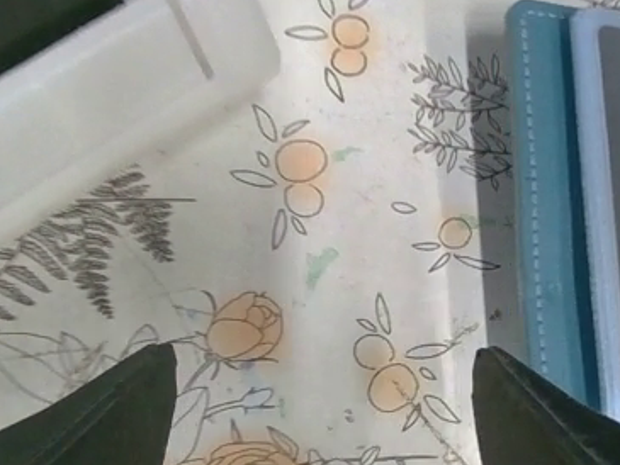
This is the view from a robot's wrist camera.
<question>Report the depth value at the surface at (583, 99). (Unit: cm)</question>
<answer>16.1</answer>
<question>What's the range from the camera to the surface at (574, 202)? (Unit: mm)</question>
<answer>164</answer>
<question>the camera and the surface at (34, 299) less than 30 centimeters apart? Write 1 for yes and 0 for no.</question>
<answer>1</answer>
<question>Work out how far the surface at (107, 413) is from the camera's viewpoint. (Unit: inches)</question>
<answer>4.2</answer>
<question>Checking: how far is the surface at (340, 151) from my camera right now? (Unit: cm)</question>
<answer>18.6</answer>
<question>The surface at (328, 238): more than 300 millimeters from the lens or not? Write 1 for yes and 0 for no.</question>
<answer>0</answer>
